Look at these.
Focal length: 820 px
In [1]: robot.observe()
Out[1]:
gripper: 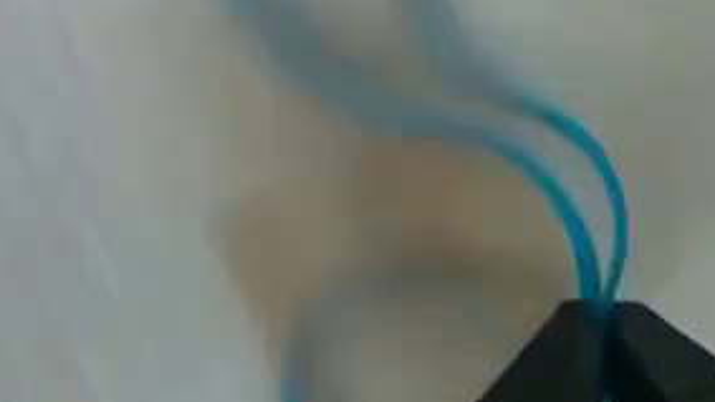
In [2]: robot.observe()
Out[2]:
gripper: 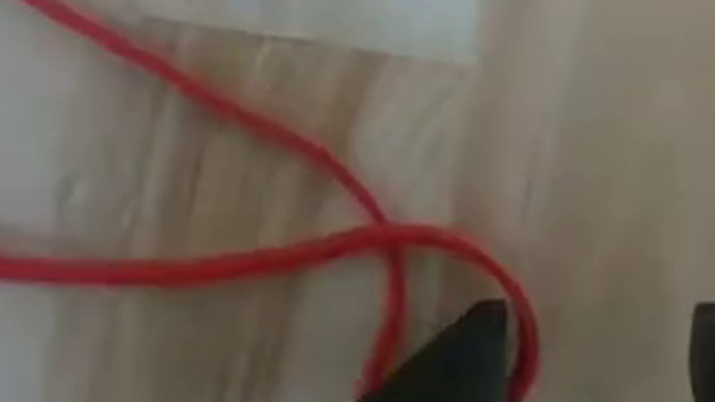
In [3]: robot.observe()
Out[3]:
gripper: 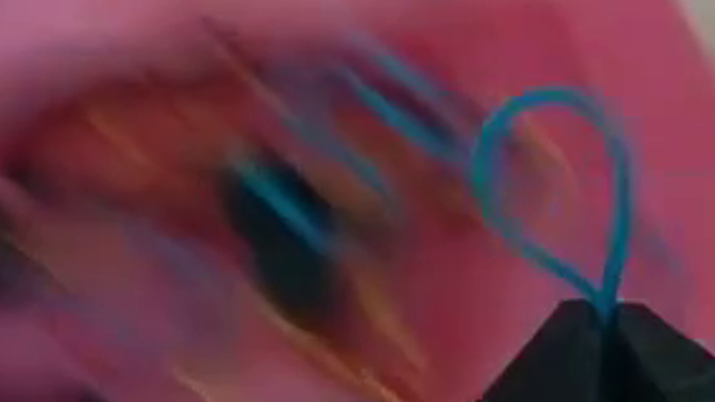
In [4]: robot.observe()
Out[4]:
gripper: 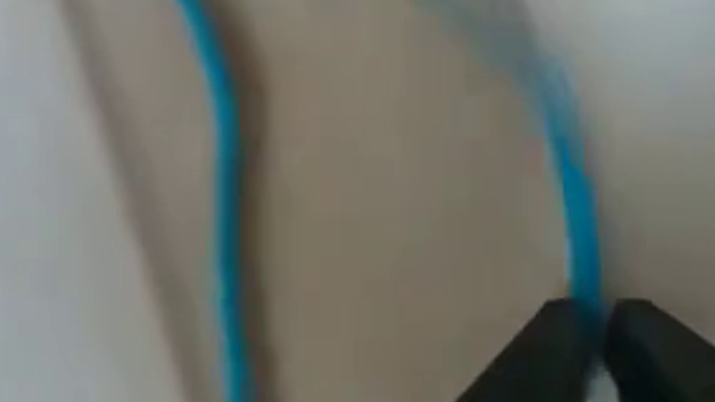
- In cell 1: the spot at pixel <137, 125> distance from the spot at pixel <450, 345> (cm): 5.4
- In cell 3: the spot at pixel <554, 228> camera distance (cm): 23.4
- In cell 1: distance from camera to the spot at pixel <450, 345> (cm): 12.3
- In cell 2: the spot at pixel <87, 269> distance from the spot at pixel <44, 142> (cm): 1.4
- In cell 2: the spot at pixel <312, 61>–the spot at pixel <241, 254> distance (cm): 2.4
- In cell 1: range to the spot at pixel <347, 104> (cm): 11.8
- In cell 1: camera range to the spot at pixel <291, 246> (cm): 12.0
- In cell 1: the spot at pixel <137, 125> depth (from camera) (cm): 11.6
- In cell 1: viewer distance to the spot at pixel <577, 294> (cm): 12.4
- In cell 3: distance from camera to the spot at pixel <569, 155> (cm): 24.5
